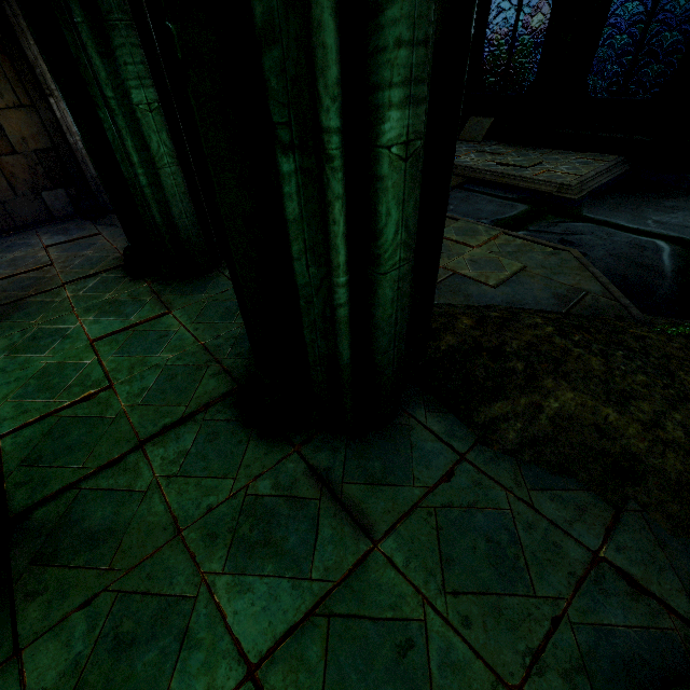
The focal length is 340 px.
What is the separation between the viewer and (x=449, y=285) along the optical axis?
432cm

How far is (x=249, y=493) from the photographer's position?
2.15m

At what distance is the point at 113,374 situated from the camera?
307 cm

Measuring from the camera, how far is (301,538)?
1940 mm

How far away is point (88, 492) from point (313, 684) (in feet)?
5.81

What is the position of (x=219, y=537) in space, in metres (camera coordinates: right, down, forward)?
(-0.71, 1.09, 1.96)

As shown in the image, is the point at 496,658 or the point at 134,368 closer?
the point at 496,658

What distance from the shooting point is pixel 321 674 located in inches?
60.2

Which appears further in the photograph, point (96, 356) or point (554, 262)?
point (554, 262)

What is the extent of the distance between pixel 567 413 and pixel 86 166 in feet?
25.0

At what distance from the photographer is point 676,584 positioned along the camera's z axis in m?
1.69

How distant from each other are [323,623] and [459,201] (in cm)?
788

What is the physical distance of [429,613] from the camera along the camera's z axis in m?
1.68

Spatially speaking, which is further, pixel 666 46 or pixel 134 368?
pixel 666 46

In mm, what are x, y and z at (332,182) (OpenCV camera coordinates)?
(-50, -650, 1383)

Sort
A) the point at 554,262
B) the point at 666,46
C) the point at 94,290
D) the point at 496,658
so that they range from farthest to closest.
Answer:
the point at 666,46
the point at 554,262
the point at 94,290
the point at 496,658

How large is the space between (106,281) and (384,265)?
4.26 meters

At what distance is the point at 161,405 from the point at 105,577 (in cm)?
117

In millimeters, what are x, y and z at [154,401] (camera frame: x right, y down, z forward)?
(-1525, 454, 2766)

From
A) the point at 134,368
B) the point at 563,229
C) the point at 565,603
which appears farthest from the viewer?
the point at 563,229

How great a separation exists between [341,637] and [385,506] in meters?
0.67

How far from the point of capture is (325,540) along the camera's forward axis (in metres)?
1.93

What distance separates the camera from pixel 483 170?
8297mm
